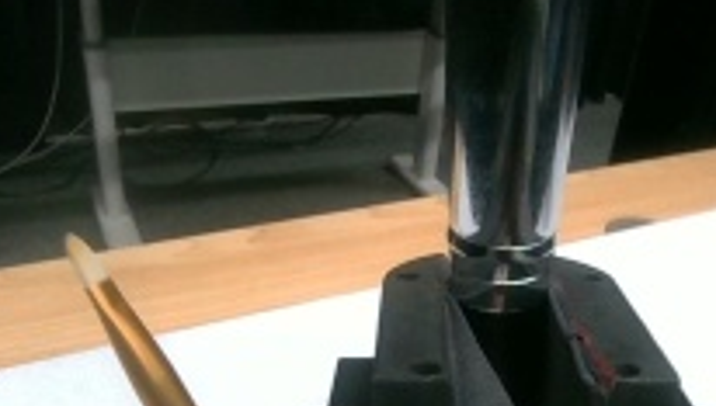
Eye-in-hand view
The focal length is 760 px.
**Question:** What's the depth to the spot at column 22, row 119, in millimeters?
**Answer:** 1596

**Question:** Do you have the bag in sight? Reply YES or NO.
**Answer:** NO

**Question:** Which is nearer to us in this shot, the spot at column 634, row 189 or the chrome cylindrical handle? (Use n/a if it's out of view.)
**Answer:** chrome cylindrical handle

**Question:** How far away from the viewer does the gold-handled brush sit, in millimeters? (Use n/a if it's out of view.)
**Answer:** 123

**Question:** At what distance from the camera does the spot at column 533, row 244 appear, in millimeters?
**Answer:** 92

